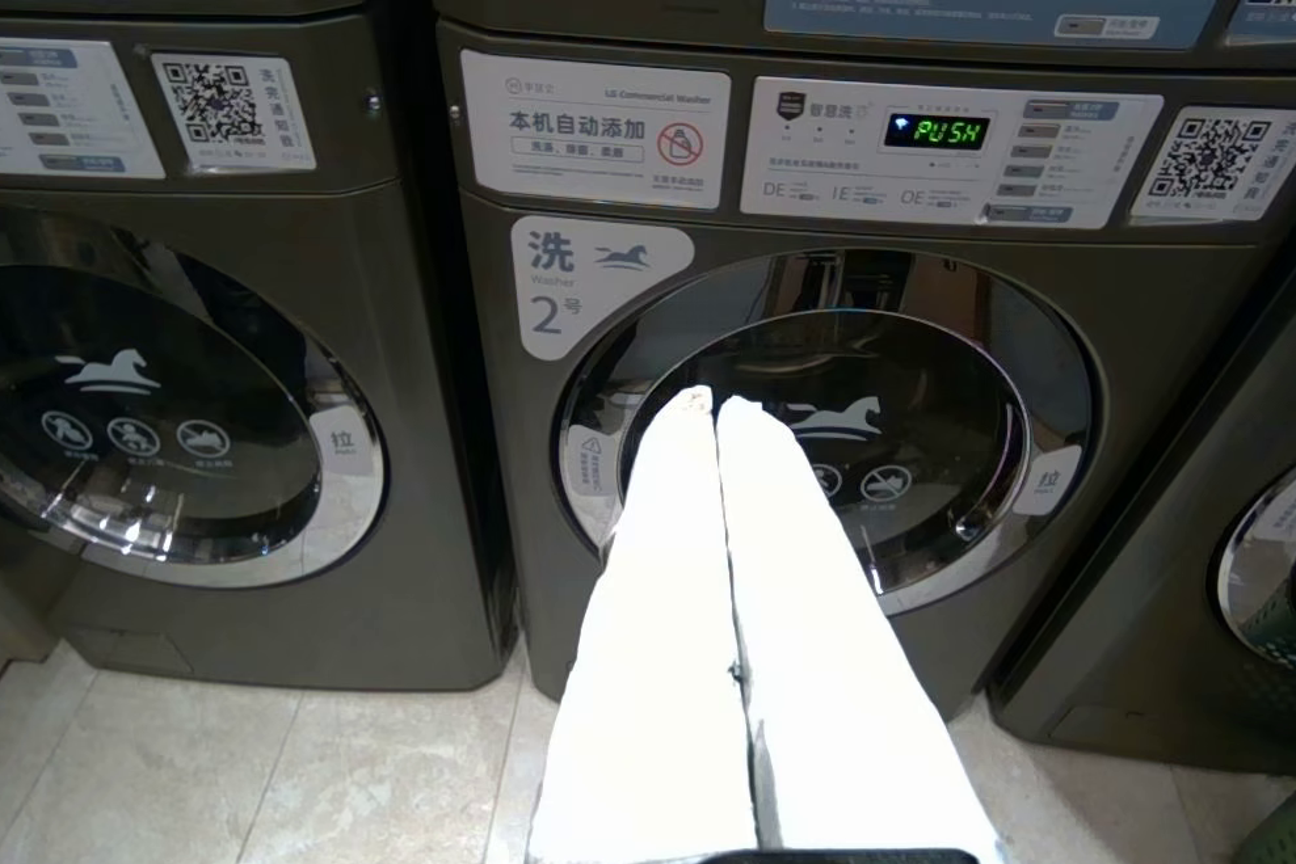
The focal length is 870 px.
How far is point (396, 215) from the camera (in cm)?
72.7
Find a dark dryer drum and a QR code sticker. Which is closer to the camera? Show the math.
Dark dryer drum: at (118, 277), depth ≈ 76.4 cm
QR code sticker: at (211, 89), depth ≈ 62.4 cm
Compare the depths: 62.4 < 76.4
Closer: QR code sticker
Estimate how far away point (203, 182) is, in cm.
68.1
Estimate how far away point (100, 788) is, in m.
1.237
